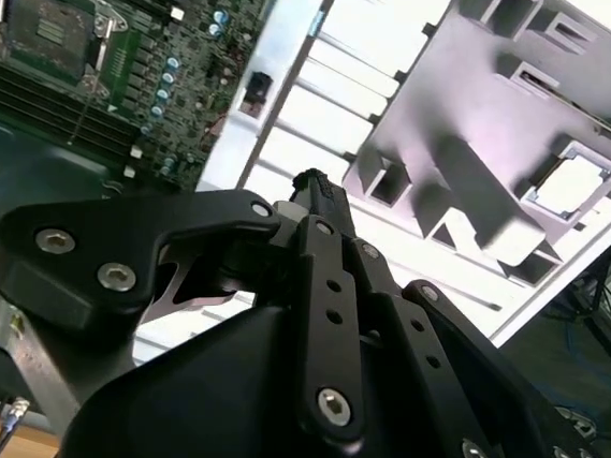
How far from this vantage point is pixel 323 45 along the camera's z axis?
33.3 cm

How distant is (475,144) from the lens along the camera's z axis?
0.37 m

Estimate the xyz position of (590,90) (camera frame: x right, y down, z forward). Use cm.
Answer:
(22.9, -11.1, 34.6)

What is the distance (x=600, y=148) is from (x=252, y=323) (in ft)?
1.31

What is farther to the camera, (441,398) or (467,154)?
(467,154)

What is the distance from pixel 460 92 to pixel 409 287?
0.28m

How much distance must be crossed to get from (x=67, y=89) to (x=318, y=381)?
0.35 meters

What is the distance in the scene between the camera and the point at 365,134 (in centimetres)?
37.2

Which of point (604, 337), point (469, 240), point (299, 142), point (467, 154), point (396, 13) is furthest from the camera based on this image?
point (604, 337)

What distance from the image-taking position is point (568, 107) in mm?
353

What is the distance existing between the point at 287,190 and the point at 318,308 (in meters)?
0.32

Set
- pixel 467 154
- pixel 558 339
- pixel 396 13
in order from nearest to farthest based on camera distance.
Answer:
pixel 396 13, pixel 467 154, pixel 558 339

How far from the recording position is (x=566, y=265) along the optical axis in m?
0.45

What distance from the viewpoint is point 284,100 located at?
1.119 ft

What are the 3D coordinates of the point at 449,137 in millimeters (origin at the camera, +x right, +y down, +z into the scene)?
(123, -78, 366)

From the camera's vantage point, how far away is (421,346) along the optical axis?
0.296 feet

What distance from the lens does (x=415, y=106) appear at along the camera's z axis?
353mm

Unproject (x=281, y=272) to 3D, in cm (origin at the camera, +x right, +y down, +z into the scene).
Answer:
(-0.6, 1.2, 11.4)

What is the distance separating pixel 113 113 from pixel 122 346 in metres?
0.32

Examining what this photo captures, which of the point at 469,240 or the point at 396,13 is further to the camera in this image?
the point at 469,240

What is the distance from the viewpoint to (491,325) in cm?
49.3

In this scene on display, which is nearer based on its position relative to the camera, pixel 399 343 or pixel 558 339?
pixel 399 343

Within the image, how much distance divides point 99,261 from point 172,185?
0.32 metres
